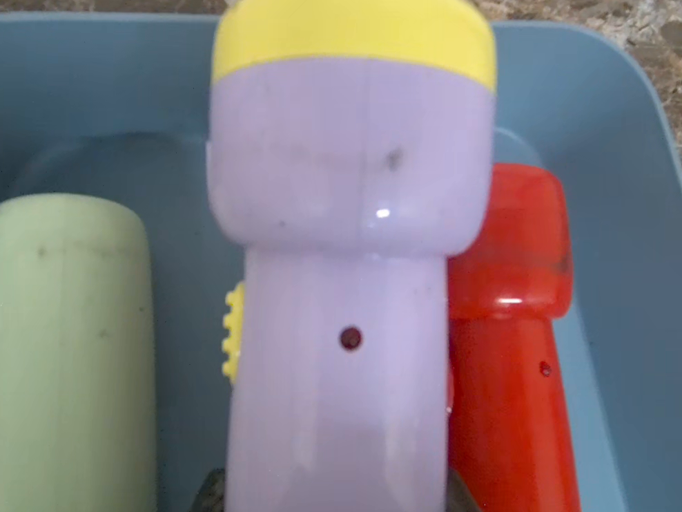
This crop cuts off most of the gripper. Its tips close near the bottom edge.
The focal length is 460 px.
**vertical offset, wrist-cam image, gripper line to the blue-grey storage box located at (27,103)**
Up by 6.3 centimetres.

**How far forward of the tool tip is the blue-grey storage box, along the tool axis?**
5.4 centimetres.

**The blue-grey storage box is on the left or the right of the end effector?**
Left.

